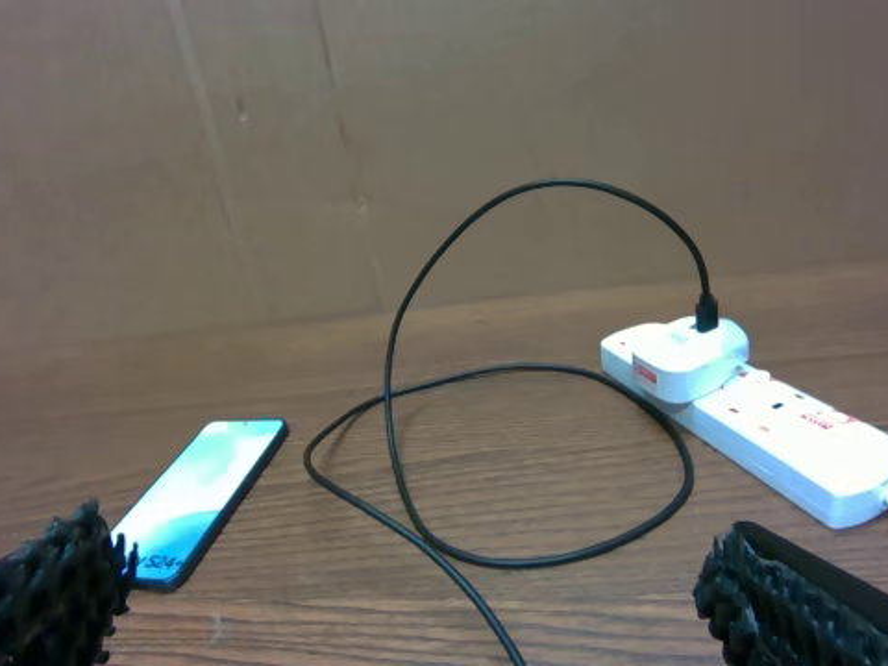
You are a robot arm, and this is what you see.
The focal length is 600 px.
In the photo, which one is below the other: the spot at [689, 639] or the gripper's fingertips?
the spot at [689, 639]

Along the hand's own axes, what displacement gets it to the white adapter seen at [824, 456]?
right: 203 millimetres, down: 116 millimetres, forward: 183 millimetres

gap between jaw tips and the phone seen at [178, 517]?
344 millimetres

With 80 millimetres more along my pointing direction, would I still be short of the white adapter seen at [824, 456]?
yes

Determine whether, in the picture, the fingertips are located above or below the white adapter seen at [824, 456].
below

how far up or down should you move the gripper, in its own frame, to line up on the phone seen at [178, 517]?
down: 199 millimetres

